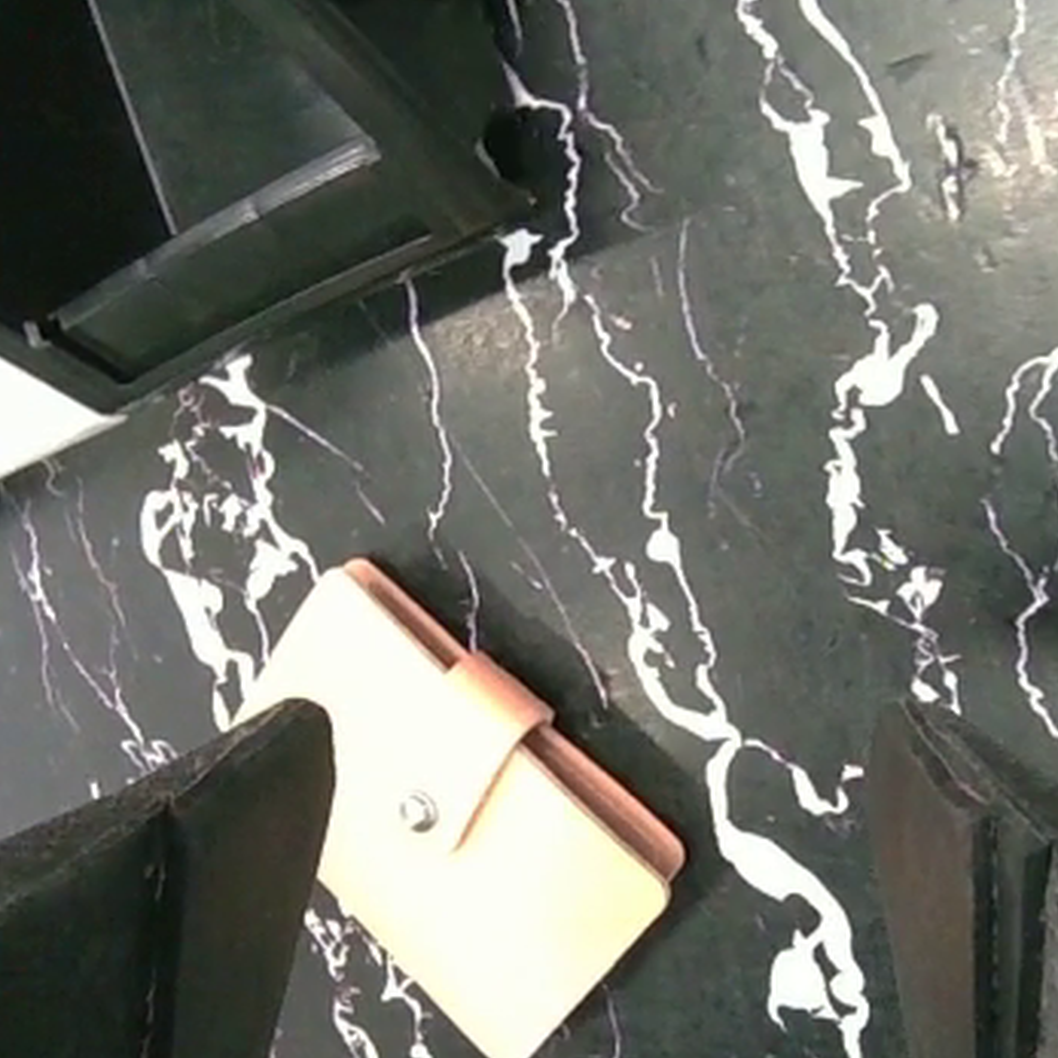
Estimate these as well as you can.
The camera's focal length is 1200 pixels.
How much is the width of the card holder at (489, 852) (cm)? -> 10.3
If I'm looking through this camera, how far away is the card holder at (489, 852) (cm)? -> 25.8
